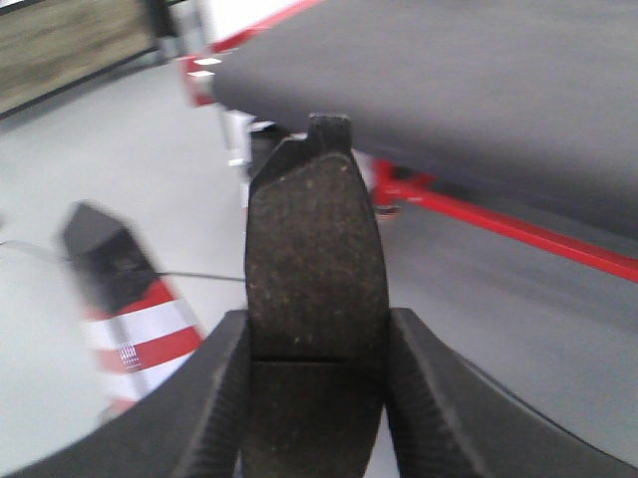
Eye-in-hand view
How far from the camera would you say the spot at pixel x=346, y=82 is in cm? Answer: Around 75 cm.
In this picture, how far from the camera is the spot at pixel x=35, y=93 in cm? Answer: Around 247 cm.
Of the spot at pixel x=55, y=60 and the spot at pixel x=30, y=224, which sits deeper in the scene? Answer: The spot at pixel x=55, y=60.
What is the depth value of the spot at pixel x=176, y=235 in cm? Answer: Around 179 cm.
